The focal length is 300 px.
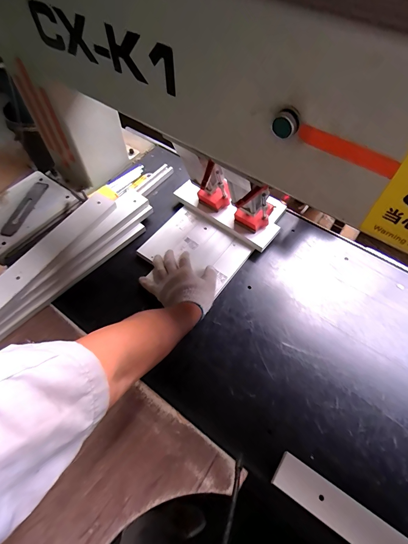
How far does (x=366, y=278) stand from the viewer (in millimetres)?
698

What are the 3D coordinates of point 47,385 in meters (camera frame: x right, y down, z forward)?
(-0.129, 0.093, 0.248)

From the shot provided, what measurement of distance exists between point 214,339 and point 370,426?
0.315 m

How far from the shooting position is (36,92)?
67.4 cm

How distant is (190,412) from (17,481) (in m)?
0.351

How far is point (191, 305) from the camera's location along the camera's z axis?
55.4 cm

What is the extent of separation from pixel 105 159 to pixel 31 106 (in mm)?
200

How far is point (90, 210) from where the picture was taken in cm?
68.4

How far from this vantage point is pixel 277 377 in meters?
0.571

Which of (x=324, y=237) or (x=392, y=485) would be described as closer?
(x=392, y=485)

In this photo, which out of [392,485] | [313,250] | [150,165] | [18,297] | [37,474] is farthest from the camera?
[150,165]

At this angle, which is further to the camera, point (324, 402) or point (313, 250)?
point (313, 250)

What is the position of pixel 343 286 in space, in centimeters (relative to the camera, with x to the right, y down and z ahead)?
(31.5, 3.2, 68.3)

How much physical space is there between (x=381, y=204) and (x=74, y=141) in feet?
2.338

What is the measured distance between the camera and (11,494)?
0.233 m

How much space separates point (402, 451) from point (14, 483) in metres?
0.577

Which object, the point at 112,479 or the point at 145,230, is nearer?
the point at 112,479

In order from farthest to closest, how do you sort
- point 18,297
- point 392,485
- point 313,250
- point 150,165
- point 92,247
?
point 150,165, point 313,250, point 92,247, point 18,297, point 392,485

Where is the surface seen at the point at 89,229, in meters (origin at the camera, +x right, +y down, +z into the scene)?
(-0.254, -0.094, 0.668)

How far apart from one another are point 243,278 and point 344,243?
0.911 feet

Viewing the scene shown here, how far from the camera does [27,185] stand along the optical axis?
831mm

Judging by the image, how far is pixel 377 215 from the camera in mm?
359

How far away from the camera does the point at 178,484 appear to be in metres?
0.486
